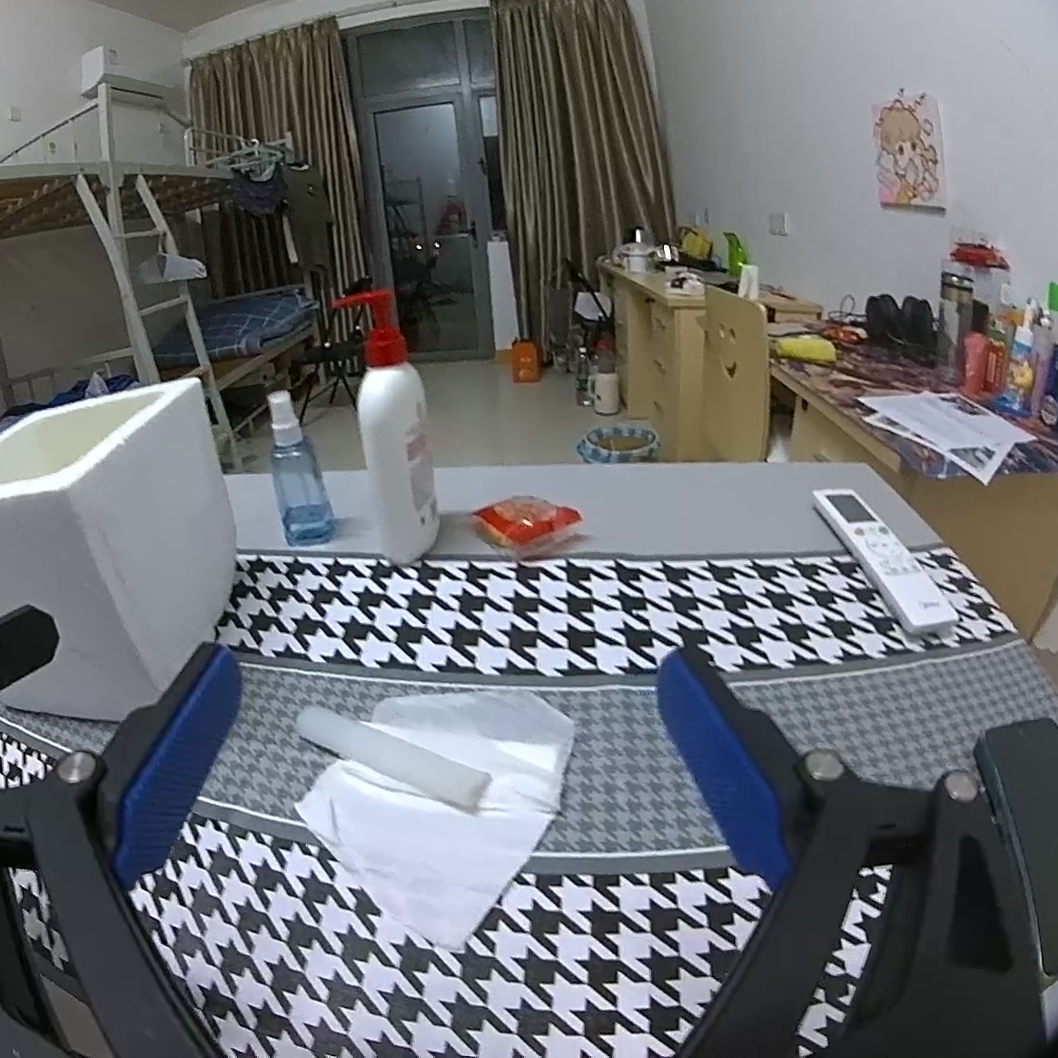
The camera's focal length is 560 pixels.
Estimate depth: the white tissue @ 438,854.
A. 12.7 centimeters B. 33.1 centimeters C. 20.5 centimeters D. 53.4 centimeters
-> C
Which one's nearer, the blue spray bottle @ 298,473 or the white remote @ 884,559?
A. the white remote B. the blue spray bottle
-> A
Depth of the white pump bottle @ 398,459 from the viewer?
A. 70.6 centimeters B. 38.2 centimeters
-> B
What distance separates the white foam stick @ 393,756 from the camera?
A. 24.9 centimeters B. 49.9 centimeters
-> A
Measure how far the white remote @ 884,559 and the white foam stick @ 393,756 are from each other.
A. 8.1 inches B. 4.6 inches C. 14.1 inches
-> C
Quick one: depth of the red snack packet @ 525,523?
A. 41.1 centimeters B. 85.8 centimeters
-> A
